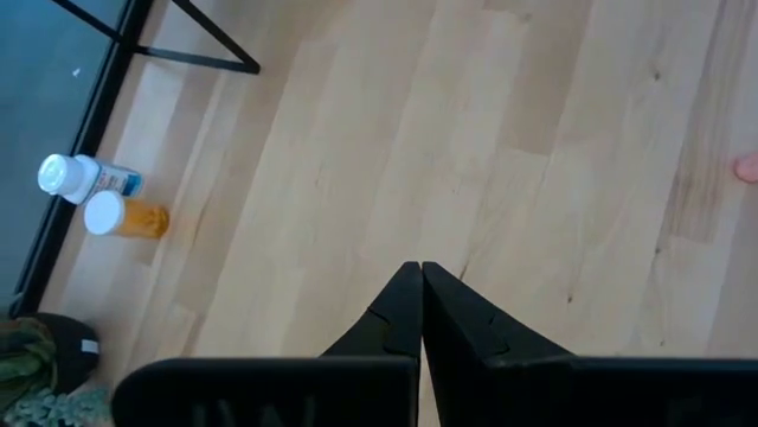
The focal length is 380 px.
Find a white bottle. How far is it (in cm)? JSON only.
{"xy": [72, 177], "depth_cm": 38.8}
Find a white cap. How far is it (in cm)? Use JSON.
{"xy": [107, 206], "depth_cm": 38.1}
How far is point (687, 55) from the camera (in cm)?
31.4
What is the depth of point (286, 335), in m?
0.375
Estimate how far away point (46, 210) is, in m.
0.468
